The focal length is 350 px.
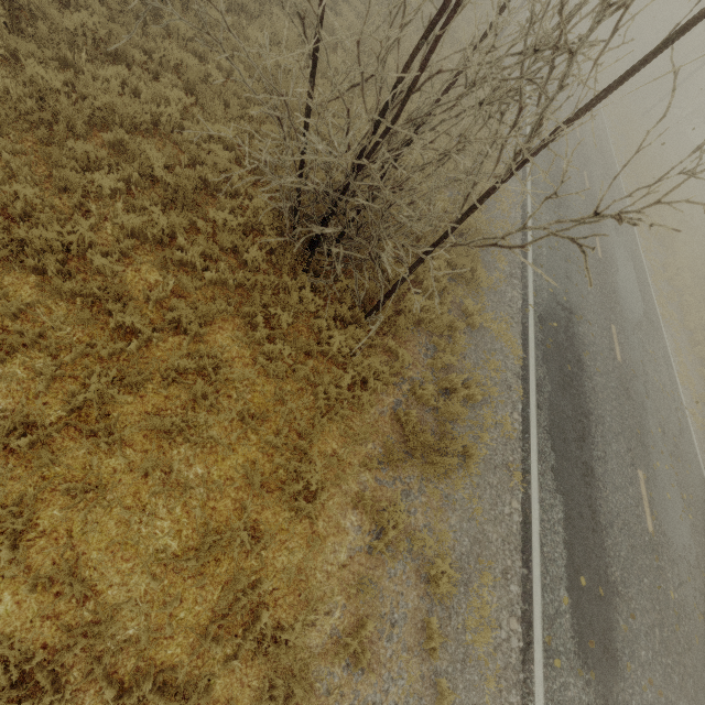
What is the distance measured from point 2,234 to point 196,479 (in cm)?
418

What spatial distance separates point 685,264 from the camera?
1766 cm

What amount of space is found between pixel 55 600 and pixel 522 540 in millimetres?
7290

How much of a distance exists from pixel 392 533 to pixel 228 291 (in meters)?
4.98

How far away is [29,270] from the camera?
5.03m

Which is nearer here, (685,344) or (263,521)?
(263,521)

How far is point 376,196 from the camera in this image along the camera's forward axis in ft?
17.8

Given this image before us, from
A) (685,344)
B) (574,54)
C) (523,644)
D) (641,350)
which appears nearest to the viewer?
(574,54)

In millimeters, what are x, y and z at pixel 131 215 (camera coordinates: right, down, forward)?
(-3370, -2093, 5379)

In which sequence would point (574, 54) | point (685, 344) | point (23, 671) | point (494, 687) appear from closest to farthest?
point (574, 54)
point (23, 671)
point (494, 687)
point (685, 344)

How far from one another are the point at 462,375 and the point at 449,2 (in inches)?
233

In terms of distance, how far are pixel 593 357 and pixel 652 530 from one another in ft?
15.0

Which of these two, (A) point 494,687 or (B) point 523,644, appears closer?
(A) point 494,687

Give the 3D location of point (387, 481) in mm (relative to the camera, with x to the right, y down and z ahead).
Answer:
(606, 2260, 6156)

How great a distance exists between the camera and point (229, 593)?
4.45m

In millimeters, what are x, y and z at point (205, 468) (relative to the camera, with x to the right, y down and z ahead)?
(-2138, 1690, 5125)

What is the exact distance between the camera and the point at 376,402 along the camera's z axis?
6.82 metres

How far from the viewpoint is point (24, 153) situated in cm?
578

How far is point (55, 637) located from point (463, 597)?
556cm

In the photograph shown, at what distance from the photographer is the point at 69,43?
6.79 m

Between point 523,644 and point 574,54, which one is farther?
point 523,644

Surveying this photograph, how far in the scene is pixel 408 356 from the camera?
7.12m

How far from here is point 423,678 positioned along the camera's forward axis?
5125 mm
